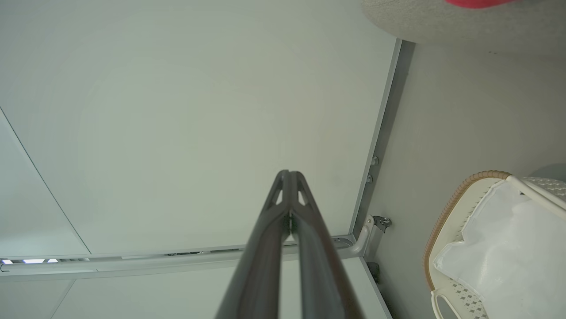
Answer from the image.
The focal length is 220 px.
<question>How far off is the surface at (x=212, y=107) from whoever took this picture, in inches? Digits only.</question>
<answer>26</answer>
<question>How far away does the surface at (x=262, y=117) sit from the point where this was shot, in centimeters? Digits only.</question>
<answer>70</answer>
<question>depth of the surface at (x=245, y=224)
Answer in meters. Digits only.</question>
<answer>0.92</answer>
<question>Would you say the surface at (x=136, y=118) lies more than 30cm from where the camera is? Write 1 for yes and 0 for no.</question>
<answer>1</answer>
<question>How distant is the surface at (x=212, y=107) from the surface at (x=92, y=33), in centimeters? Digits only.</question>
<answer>35</answer>
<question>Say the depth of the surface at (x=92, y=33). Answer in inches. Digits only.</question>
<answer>21</answer>
